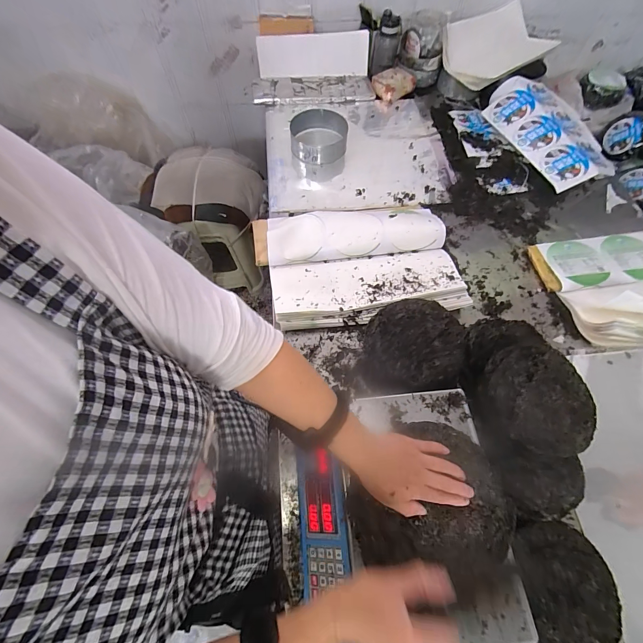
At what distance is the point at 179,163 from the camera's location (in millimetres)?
1299

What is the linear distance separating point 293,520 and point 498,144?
1.322 meters

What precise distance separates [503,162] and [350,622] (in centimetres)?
128.8

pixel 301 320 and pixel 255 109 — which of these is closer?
pixel 301 320

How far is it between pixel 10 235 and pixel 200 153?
55.72 inches

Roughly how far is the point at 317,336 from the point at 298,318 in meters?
0.068

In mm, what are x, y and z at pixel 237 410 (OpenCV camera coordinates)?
(-120, 128, 457)

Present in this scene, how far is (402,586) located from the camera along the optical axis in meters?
0.313

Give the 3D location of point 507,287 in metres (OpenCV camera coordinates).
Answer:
(0.523, -0.095, 0.896)

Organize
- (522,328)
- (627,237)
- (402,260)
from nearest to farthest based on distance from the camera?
(522,328) < (402,260) < (627,237)

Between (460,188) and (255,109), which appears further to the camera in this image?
(255,109)

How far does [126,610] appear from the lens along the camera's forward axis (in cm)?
18.7

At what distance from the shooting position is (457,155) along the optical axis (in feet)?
3.652

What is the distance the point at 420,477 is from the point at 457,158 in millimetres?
1087

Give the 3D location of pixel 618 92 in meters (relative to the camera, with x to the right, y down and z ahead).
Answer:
(1.359, -1.048, 1.458)

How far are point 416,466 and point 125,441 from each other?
36.4cm

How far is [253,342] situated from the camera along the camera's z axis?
1.036 feet

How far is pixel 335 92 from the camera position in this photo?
121.2cm

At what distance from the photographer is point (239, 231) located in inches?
49.18

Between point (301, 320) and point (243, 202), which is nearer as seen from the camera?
point (301, 320)

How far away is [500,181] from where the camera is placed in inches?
42.03

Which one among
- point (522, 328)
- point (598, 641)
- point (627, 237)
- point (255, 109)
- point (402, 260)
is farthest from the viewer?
point (255, 109)

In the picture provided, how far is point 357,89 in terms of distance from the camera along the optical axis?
48.24 inches
